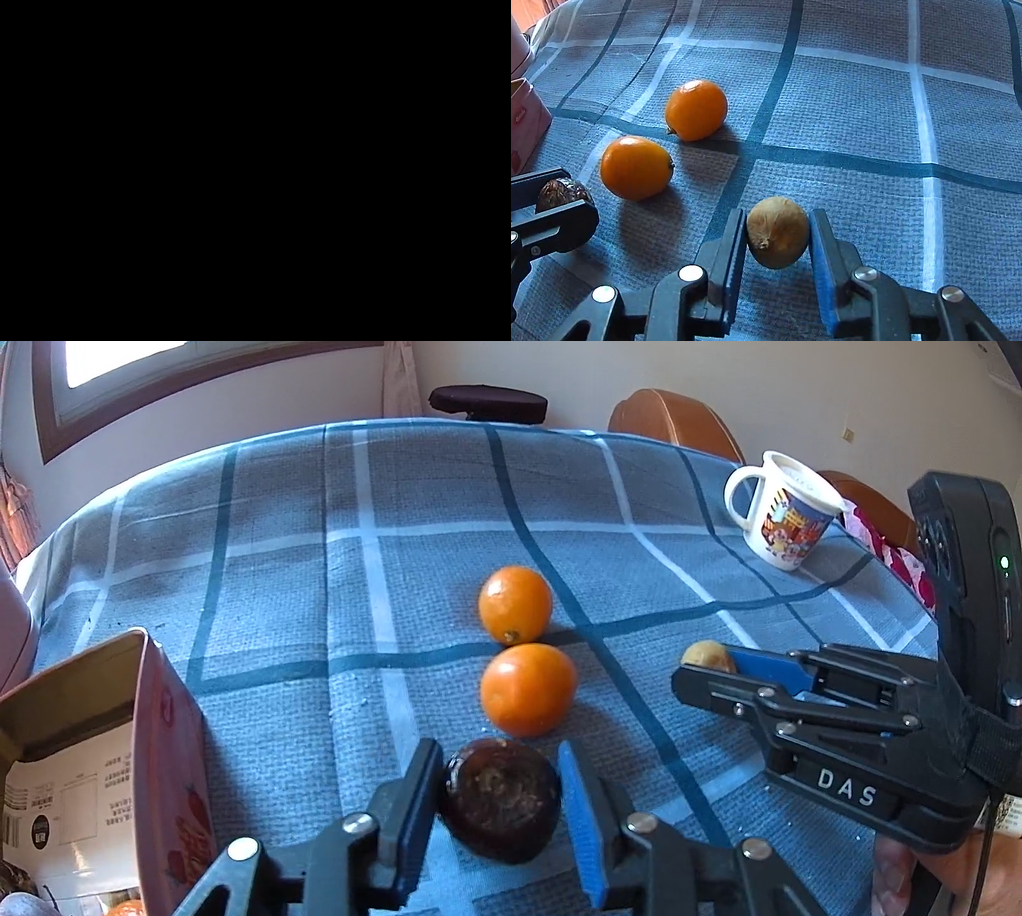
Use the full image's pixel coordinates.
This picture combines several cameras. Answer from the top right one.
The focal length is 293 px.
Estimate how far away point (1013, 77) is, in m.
0.190
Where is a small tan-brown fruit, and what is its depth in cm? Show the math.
Pixel: (779, 231)
Edges: (746, 232), (809, 232)
Size in the image = 809 - 746 = 63 px
True size ≈ 2.4 cm
Distance = focal length * true size / size in the image = 293 * 2.4 / 63 = 11.2 cm
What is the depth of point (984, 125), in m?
0.169
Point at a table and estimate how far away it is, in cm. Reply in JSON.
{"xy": [866, 52], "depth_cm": 22.3}
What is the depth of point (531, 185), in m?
0.121
